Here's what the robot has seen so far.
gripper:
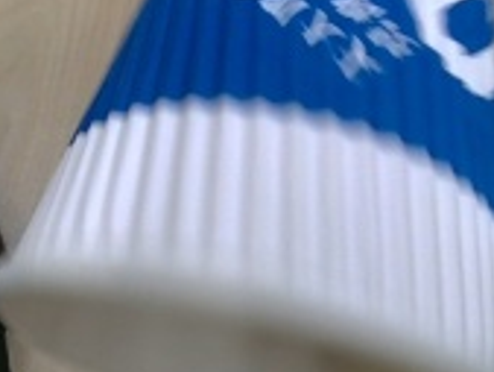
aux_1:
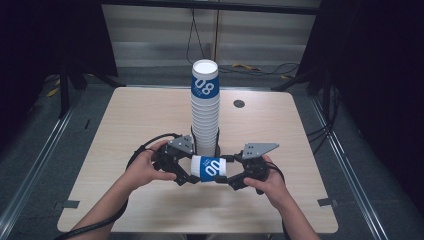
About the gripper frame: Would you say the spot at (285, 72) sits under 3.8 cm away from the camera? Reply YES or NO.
NO

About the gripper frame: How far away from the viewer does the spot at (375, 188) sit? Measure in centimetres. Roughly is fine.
around 6 cm

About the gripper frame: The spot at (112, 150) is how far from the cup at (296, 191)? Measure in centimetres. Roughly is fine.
around 2 cm

